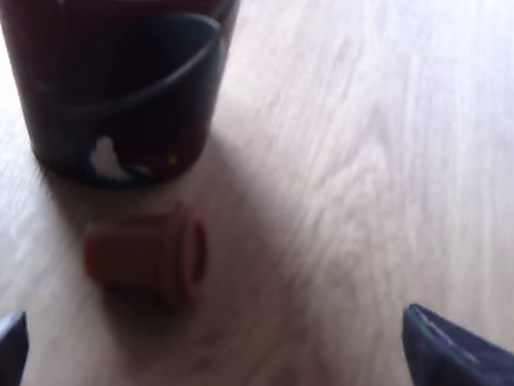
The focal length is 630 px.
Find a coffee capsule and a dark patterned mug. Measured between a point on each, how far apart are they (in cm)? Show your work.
Coffee capsule: pixel (145, 255), depth ~ 17.6 cm
Dark patterned mug: pixel (116, 26), depth ~ 16.9 cm
Difference across the image ~ 6.3 cm
Depth difference = 17.6 - 16.9 = 0.7 cm
Total distance = sqrt(difference across the image**2 + depth difference**2) = sqrt(6.3**2 + 0.7**2) = 6.3 cm
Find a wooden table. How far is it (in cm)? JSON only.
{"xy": [389, 131], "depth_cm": 26.0}
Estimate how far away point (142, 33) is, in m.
0.173
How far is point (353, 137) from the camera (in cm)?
25.5
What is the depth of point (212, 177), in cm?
23.2
